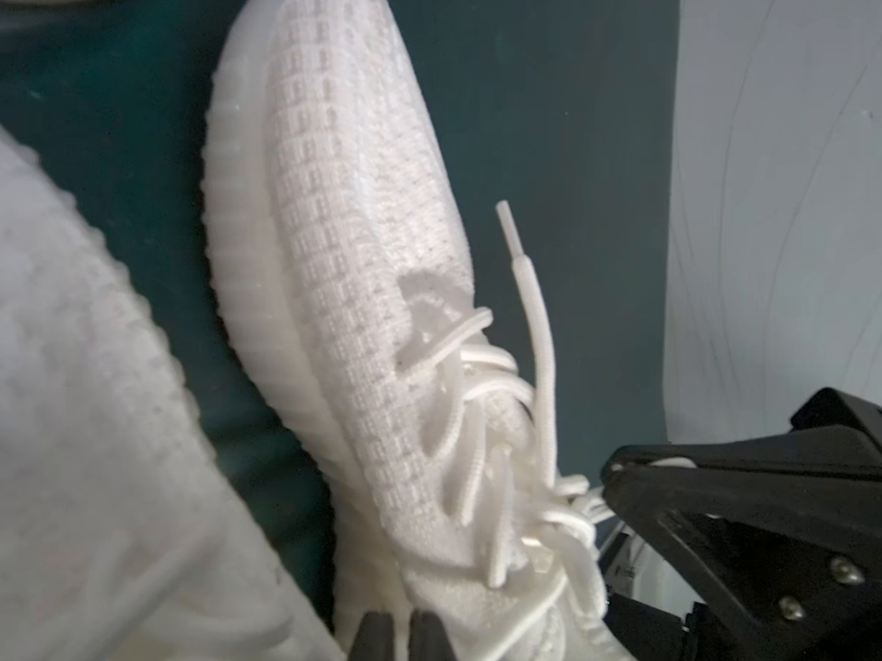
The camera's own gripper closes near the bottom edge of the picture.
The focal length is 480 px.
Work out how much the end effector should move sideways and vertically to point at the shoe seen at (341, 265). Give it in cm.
left by 1.4cm; up by 5.9cm

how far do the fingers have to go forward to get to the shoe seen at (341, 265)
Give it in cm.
roughly 4.1cm

